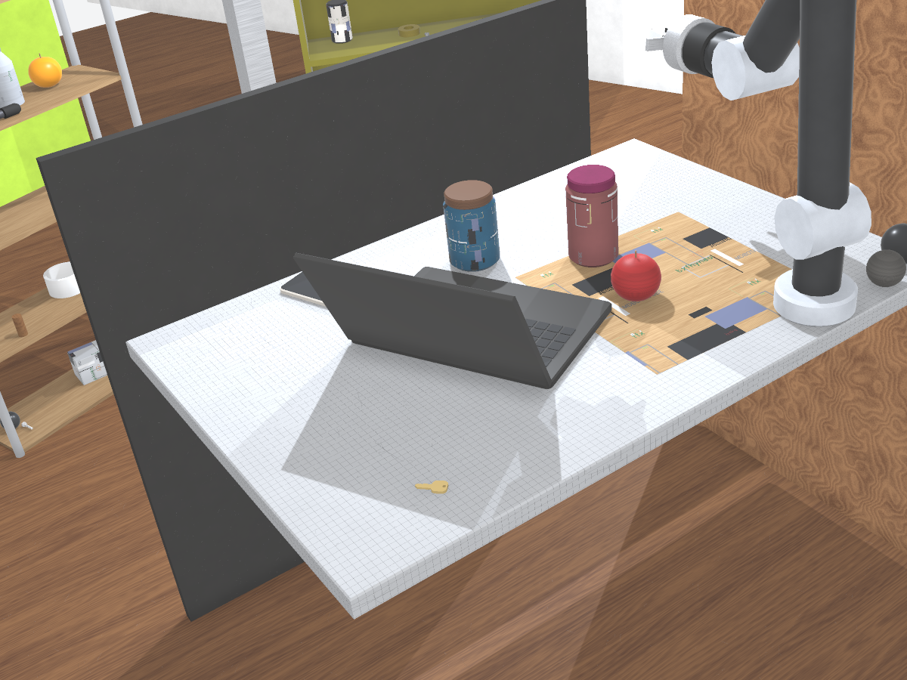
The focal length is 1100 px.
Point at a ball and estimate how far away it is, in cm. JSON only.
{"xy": [886, 268], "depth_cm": 145.6}
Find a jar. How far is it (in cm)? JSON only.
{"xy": [471, 225], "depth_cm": 158.4}
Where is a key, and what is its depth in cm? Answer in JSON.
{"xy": [434, 486], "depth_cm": 122.9}
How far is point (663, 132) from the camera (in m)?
3.672
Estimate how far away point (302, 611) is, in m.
2.023
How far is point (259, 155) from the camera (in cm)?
171.7
